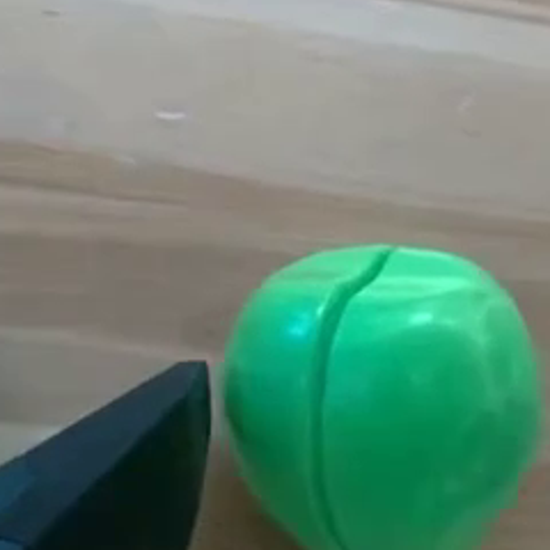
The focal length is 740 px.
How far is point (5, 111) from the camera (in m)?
0.147
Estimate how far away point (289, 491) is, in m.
0.105
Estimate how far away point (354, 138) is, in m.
0.161
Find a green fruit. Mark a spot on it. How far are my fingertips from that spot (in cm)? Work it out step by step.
Where the fingertips would meet: pixel (415, 392), depth ≈ 10.9 cm
Green fruit: pixel (383, 365), depth ≈ 10.1 cm
Forward = object depth − fingertip depth = 10.1 − 10.9 = -0.8 cm
Right of the fingertips ≈ -0.5 cm
Down from the fingertips ≈ -0.5 cm
Total distance = √(forward² + right² + down²) = √((-0.8)² + (-0.5)² + (-0.5)²) = 1.1 cm
